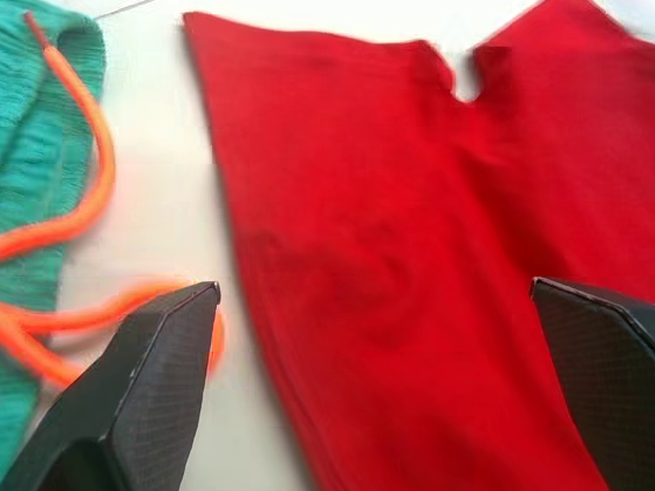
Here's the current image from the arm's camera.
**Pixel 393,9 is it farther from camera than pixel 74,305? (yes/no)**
Yes

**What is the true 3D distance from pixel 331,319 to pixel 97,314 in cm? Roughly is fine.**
6 cm

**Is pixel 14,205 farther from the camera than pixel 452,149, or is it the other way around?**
Pixel 452,149

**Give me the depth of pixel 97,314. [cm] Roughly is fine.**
11 cm

